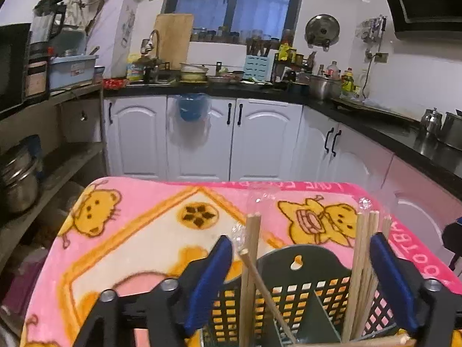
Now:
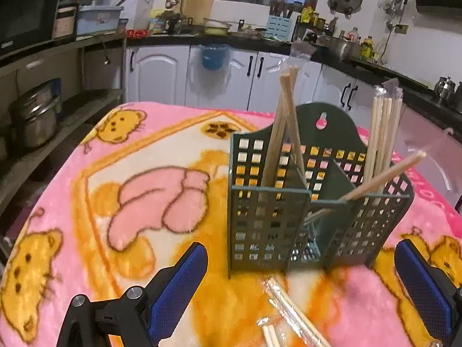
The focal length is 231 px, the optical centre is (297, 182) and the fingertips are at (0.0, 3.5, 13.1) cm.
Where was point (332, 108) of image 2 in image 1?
[308, 248]
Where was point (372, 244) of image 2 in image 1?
out of view
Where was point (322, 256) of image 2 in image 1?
out of view
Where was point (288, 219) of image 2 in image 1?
out of view
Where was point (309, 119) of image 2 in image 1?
[283, 265]
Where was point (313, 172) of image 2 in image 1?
[292, 305]
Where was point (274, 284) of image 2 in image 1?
out of view
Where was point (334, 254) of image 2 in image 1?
out of view
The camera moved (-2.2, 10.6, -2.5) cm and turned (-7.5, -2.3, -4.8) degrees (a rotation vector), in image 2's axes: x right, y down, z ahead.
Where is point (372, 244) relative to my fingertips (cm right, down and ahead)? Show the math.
Match in image 1: out of view, so can't triangulate
Estimated depth ≈ 24.7 cm
Right of the camera ≈ 8.6 cm
Down from the camera ≈ 7.0 cm
From the fingertips = (right, down, depth) - fingertips = (8.6, 7.0, 24.7) - (0.0, 3.5, 13.1) = (8.6, 3.5, 11.6) cm
Would closing now pinch that exact spot? no
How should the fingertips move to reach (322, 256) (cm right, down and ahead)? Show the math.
Match in image 1: out of view, so can't triangulate
Estimated depth ≈ 23.5 cm
Right of the camera ≈ 2.7 cm
Down from the camera ≈ 7.9 cm
From the fingertips = (right, down, depth) - fingertips = (2.7, 7.9, 23.5) - (0.0, 3.5, 13.1) = (2.7, 4.4, 10.4) cm
Would closing now pinch that exact spot? no
